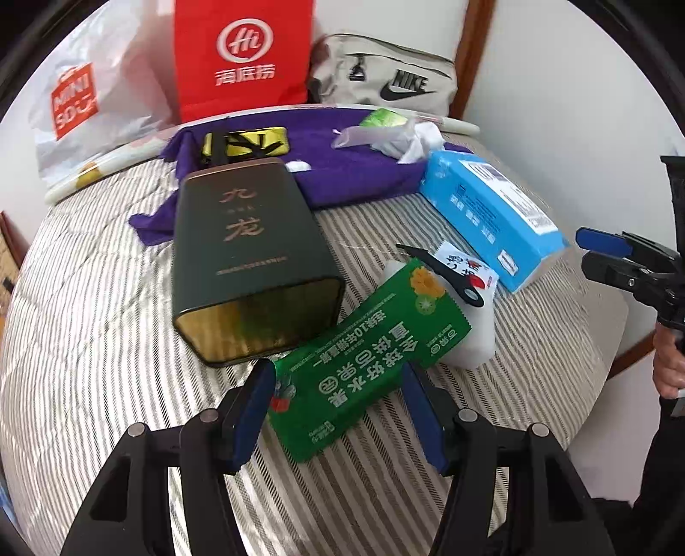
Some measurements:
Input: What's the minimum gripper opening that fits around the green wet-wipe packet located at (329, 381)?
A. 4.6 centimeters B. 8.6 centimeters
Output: A. 4.6 centimeters
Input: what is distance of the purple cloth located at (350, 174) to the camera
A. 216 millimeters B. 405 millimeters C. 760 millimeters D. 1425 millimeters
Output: A. 216 millimeters
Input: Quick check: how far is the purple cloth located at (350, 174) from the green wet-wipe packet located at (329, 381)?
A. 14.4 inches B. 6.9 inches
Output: B. 6.9 inches
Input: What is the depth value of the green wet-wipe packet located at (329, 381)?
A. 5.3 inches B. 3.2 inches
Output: A. 5.3 inches
